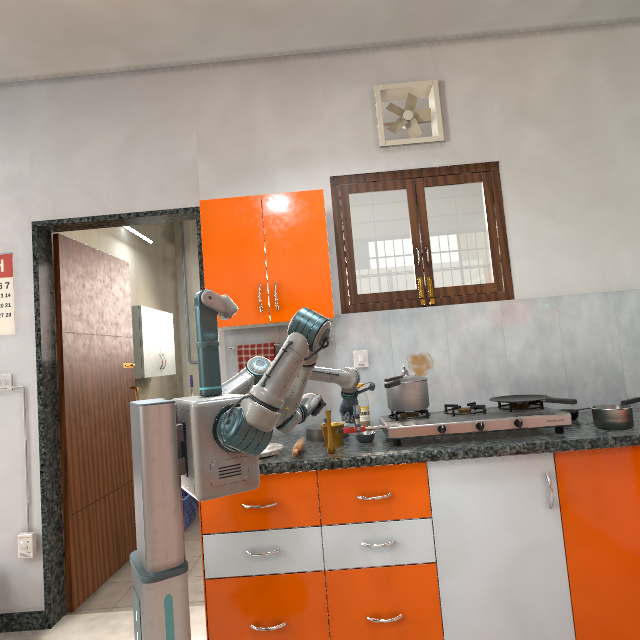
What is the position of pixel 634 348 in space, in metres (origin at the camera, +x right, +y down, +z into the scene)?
(1.596, 0.145, 2.374)

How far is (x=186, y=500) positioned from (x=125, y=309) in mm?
1499

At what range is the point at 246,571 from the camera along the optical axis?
1.770 metres

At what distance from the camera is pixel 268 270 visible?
2131 millimetres

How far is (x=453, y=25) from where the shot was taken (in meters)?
2.428

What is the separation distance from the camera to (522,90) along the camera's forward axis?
2501mm

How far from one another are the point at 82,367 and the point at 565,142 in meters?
2.980

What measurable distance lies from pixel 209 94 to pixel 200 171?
0.433 meters

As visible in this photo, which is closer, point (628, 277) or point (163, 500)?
point (163, 500)

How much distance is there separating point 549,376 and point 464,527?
1.005 meters

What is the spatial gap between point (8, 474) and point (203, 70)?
238.0 centimetres

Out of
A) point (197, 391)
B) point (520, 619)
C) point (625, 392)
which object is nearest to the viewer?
point (520, 619)

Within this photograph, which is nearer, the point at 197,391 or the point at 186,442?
the point at 186,442

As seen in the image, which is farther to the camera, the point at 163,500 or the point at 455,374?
the point at 455,374

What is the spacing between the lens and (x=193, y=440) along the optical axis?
1150mm

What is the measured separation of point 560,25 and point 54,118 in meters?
2.780

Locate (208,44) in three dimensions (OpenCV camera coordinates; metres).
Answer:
(-0.576, -1.424, 2.419)

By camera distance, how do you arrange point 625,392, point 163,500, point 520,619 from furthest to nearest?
point 625,392 → point 520,619 → point 163,500

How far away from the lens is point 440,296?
244.1cm

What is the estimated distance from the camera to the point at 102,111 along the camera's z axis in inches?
100.84

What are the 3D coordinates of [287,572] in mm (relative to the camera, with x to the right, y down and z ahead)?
(-123, 953, 1766)

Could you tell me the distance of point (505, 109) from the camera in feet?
8.187

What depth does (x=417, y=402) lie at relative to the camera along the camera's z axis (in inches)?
78.70
